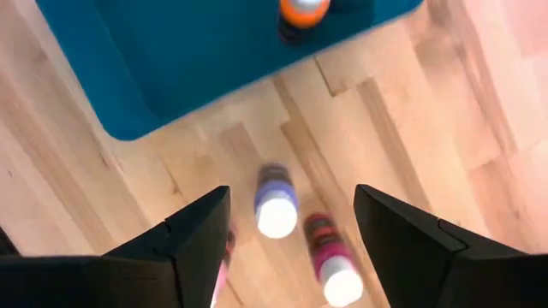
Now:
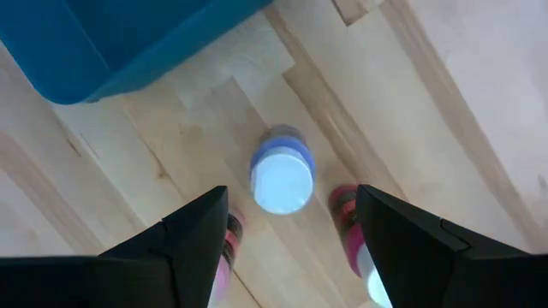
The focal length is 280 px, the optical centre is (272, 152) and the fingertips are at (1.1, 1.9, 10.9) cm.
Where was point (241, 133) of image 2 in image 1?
[242, 165]
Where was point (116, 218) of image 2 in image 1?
[131, 222]
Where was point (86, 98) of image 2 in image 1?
[140, 139]
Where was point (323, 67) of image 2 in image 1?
[311, 124]
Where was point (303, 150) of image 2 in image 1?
[289, 184]
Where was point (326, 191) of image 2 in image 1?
[302, 217]
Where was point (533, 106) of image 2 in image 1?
[455, 168]
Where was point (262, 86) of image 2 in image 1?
[263, 133]
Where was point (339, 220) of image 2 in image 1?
[310, 241]
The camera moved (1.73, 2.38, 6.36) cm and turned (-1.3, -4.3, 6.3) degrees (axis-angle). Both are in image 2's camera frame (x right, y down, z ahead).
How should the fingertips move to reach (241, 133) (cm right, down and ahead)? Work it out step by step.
In image 1: (242, 165)
Lens distortion: small
Without the rotation = (242, 165) rotated by (1.3, 4.3, -6.3) degrees = (264, 161)
Parallax in y = 161 - 133 = 28 px
Pixels from centre = 161 - 152 = 9 px
Depth = (focal length · move down - pixels from centre · move ahead) / parallax = (280 · 2.38 - 9 · 6.36) / 28 = (666.4 - 57.24) / 28 = 609.16 / 28 = 21.8 cm
Right of the camera = (x - centre x) · depth / focal length = (241 - 272) · 21.8 / 280 = -2.4 cm
Down from the camera = (y - centre y) · depth / focal length = (133 - 152) · 21.8 / 280 = -1.5 cm
From the fingertips = (right, down, depth) - fingertips = (-2.4, -1.5, 21.8) - (1.1, 1.9, 10.9) = (-3.5, -3.4, 10.9) cm
Between the fingers? no
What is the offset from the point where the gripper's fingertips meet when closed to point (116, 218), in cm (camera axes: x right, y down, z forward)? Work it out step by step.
In image 1: (131, 222)
Lens distortion: small
Without the rotation = (131, 222) rotated by (1.3, 4.3, -6.3) degrees = (165, 226)
Parallax in x = 165 - 116 = 49 px
Pixels from centre = 165 - 272 = -107 px
Depth = (focal length · move right - pixels from centre · move ahead) / parallax = (280 · 1.73 - (-107) · 6.36) / 49 = (484.4 - (-680.52)) / 49 = 1164.92 / 49 = 23.8 cm
Right of the camera ≈ -13.5 cm
Down from the camera ≈ 5.7 cm
From the fingertips = (right, down, depth) - fingertips = (-13.5, 5.7, 23.8) - (1.1, 1.9, 10.9) = (-14.6, 3.8, 12.9) cm
Between the fingers? no
